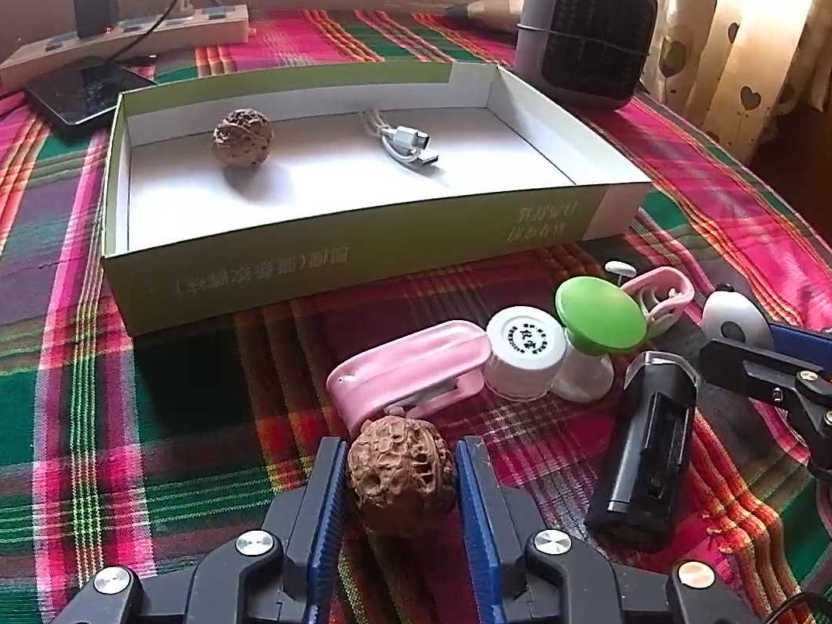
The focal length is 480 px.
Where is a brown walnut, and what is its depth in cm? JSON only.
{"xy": [399, 485], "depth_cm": 10.5}
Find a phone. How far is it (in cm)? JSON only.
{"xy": [87, 91], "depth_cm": 26.0}
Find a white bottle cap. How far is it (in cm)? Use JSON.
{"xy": [523, 339], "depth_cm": 14.9}
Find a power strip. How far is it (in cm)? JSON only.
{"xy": [130, 40], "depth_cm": 32.3}
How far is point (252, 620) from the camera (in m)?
0.06
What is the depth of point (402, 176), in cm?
23.4
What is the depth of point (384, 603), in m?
0.11
